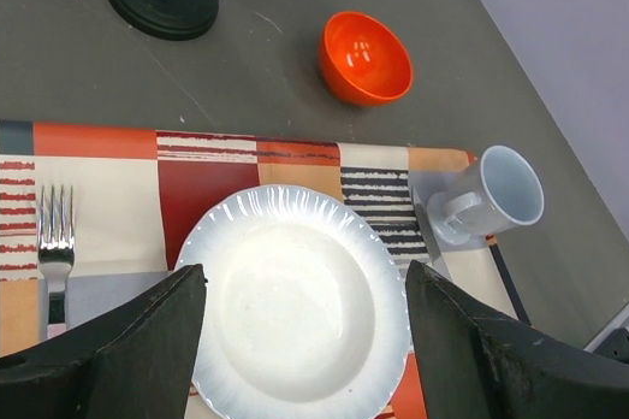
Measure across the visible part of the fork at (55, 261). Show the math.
True size ≈ 2.3 cm
Edges: (39, 261), (73, 261)
Size in the image = 73 - 39 = 34 px
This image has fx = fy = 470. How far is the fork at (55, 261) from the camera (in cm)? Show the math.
Distance = focal length * true size / size in the image = 470 * 2.3 / 34 = 31.8 cm
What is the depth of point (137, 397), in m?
0.092
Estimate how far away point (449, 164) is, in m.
0.560
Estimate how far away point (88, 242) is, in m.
0.357
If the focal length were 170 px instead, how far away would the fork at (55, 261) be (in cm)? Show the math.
Distance = focal length * true size / size in the image = 170 * 2.3 / 34 = 11.5 cm
